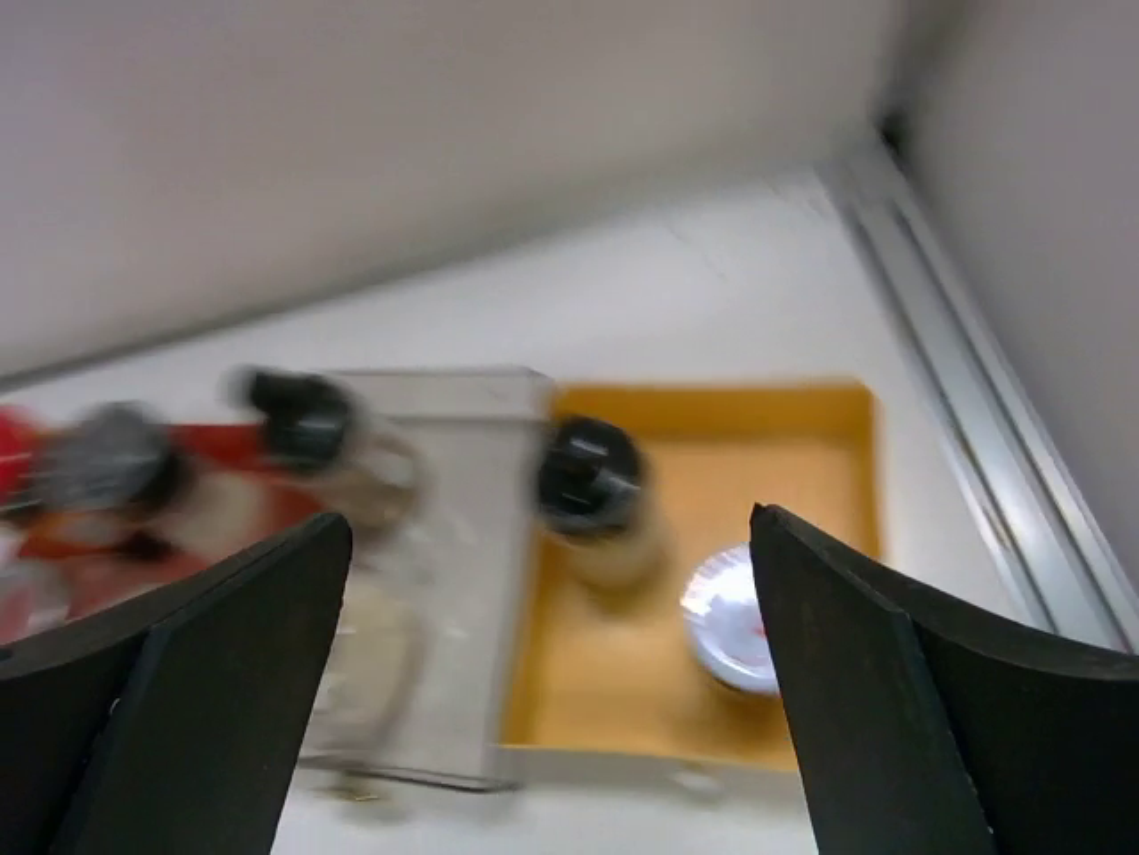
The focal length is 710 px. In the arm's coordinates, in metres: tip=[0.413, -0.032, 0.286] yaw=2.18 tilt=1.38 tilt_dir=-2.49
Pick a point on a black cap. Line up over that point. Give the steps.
Black cap: at (591, 472)
Spot straight below the gripper: (670, 701)
Offset right in the picture: about -0.016 m
Offset up in the picture: about 0.078 m
Picture right, in the arm's axes = (cos(yaw), sin(yaw)) = (cos(2.18), sin(2.18)) = (-0.572, 0.820)
Picture up, in the arm's axes = (-sin(yaw), cos(yaw)) = (-0.820, -0.572)
Move = offset right * picture right + offset up * picture up = -0.016 * (-0.572, 0.820) + 0.078 * (-0.820, -0.572) = (-0.055, -0.058) m
Target = tip + move = (0.413, -0.032) + (-0.055, -0.058) = (0.358, -0.090) m
Distance to move = sqrt((-0.055)^2 + (-0.058)^2) = 0.080 m
Lined up already (within 0.02 m)? 0.080 >= 0.02, so no
